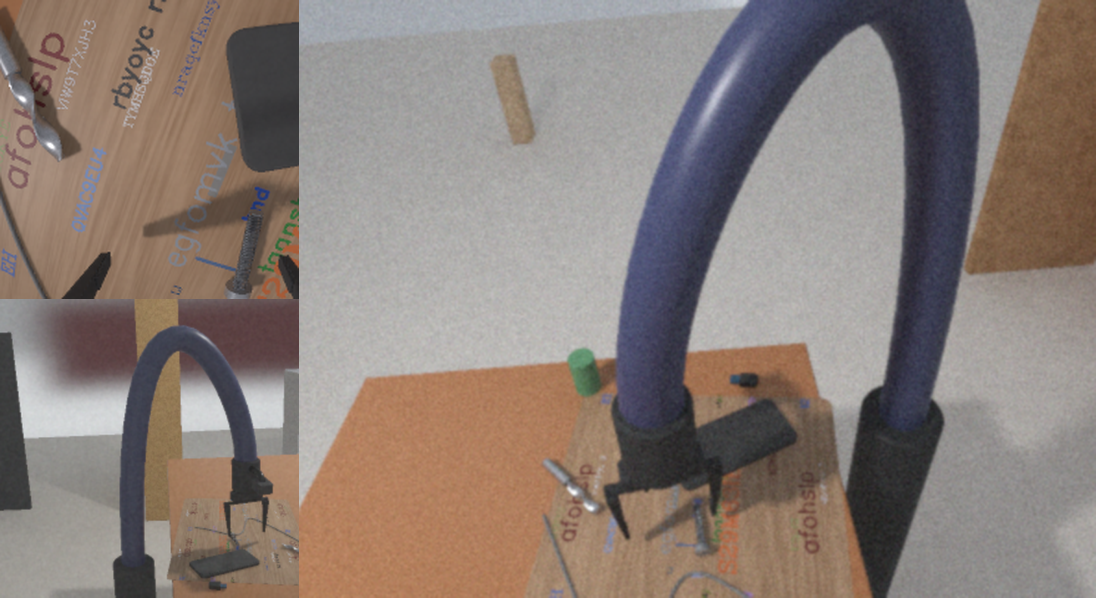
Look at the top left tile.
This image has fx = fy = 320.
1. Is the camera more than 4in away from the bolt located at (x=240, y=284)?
yes
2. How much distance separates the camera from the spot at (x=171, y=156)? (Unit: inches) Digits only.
6.3
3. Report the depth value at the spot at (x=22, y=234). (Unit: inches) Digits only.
7.3
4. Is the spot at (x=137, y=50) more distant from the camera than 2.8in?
yes
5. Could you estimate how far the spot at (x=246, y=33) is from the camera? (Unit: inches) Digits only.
5.3
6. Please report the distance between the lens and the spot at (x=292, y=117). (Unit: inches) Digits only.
5.4
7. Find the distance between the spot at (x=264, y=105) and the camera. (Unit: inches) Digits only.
5.5
